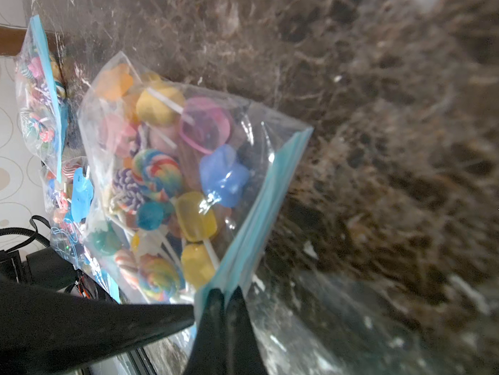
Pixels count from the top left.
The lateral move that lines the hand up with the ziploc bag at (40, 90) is 8.4 inches left.
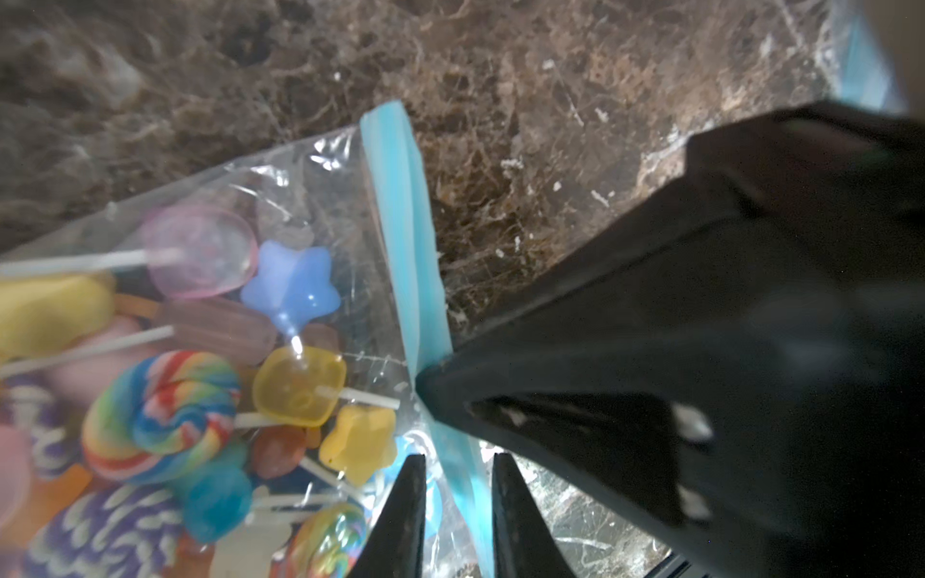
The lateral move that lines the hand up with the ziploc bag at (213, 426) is 2.2 inches left.
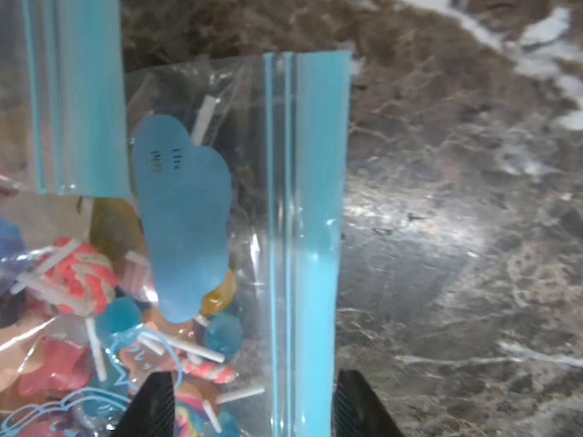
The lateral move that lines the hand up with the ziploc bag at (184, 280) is 0.8 inches left.
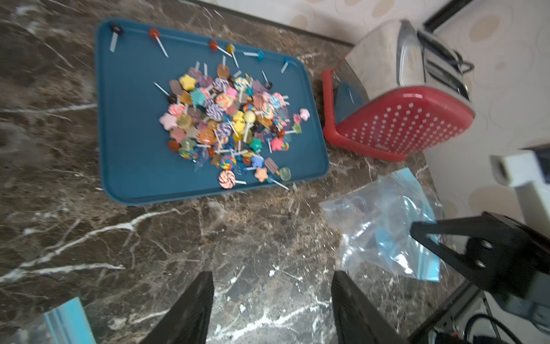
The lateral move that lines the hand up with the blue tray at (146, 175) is 6.8 inches left.
